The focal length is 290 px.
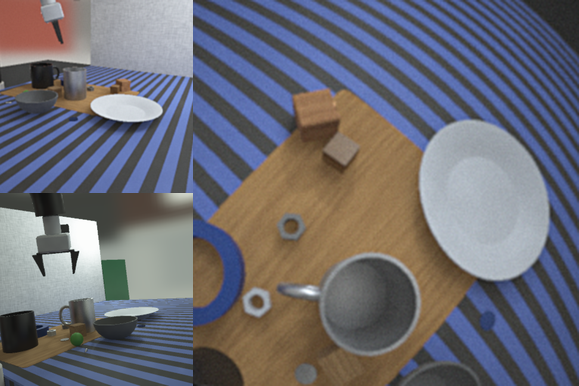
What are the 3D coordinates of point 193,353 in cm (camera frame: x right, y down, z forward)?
(-17.9, 14.9, 20.3)

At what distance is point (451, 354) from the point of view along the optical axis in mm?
299

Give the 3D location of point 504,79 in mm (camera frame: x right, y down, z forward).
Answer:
(196, -186, 433)

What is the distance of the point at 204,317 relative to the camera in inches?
8.72

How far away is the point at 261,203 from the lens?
0.29m

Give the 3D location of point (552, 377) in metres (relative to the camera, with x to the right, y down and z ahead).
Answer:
(0.270, 0.237, 0.331)

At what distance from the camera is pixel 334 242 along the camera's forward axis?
0.30 m

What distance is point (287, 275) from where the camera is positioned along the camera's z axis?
0.28 metres

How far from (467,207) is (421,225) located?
0.06m

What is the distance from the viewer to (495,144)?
0.37 m

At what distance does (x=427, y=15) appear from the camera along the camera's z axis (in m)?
0.44

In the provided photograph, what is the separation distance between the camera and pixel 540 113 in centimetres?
43.7

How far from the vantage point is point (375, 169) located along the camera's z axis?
331 mm
